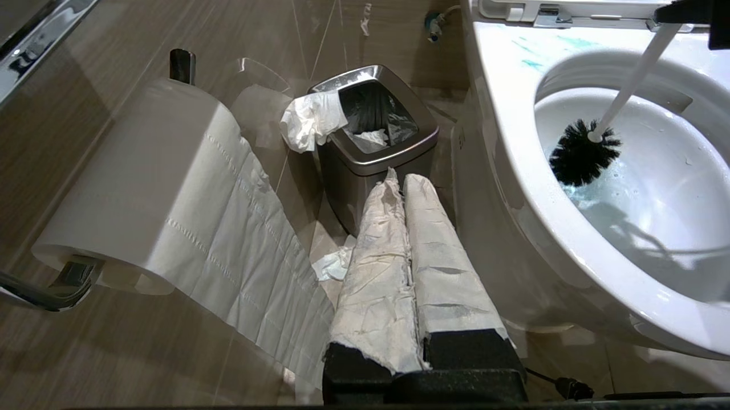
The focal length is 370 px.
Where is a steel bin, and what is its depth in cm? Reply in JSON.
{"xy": [377, 164], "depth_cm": 60.3}
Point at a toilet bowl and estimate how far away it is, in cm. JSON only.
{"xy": [513, 142], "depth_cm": 45.0}
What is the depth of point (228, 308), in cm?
23.6
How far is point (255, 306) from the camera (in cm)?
27.8
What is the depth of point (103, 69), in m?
0.25
